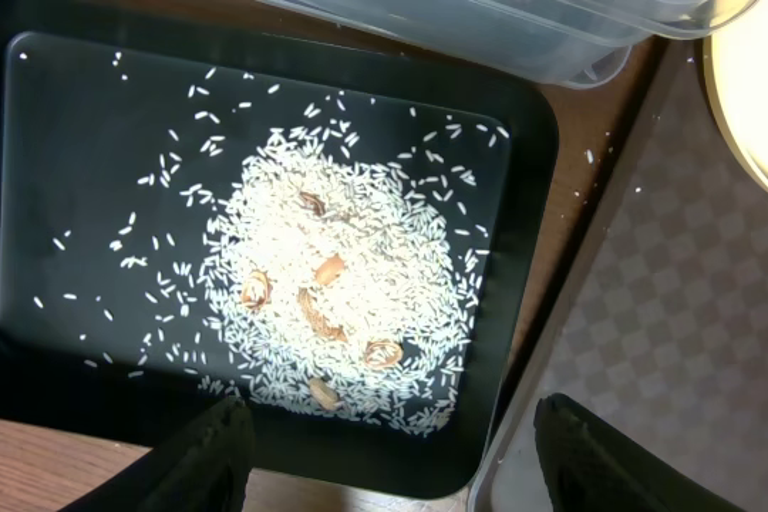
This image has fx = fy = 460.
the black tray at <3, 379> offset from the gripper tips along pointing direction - 11cm
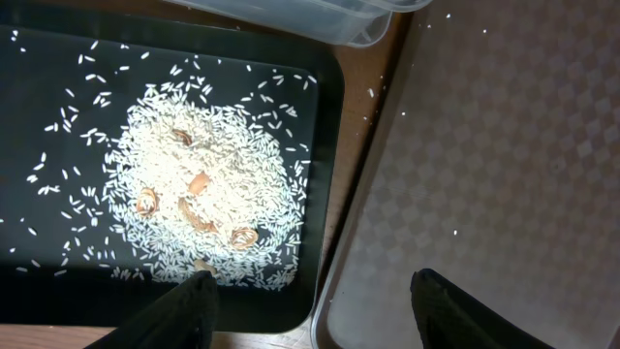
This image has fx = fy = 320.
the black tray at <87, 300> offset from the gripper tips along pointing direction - 9cm
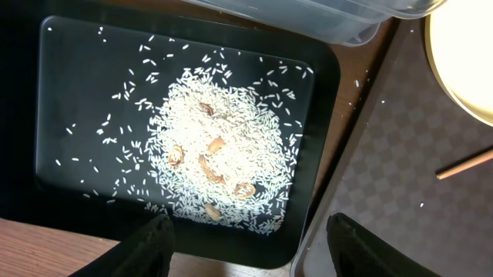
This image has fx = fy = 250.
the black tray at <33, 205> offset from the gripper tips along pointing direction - 11cm
